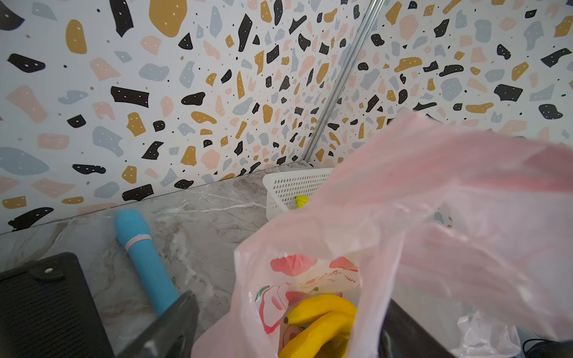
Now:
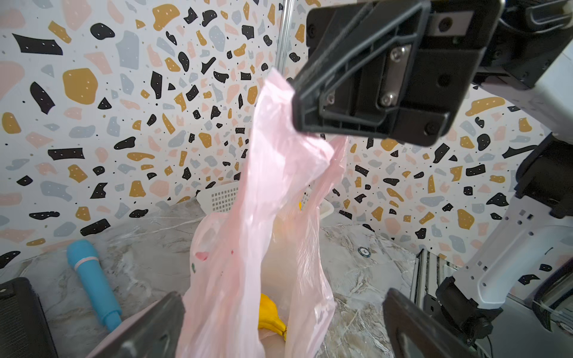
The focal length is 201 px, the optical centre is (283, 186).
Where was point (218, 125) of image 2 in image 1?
[283, 100]
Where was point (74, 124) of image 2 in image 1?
[148, 60]
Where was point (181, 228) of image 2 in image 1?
[232, 212]
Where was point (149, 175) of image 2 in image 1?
[205, 143]
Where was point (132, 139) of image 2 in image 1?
[202, 95]
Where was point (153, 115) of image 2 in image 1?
[229, 71]
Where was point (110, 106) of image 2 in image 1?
[191, 47]
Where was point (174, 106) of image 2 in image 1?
[251, 66]
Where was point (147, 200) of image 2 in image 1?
[196, 170]
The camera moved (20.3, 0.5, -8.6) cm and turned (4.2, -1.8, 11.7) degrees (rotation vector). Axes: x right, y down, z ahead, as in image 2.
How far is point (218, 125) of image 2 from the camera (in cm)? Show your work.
Match in image 1: (283, 100)
Lens distortion: small
Without the rotation = (283, 100) rotated by (-4.2, 1.8, -11.7) degrees = (274, 118)
Parallax in x = 274 - 218 = 56 px
Pixels from centre = 274 - 283 = -9 px
Depth = (focal length × move right - pixels from centre × move ahead) / parallax = (201 × 20.3 - (-9) × (-8.6)) / 56 = (4080.3 - 77.4) / 56 = 4002.9 / 56 = 71.5 cm
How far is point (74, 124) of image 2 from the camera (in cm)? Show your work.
Match in image 1: (148, 60)
Lens distortion: small, but non-square pixels can throw off triangulation
Depth by eye ≈ 41.7 cm
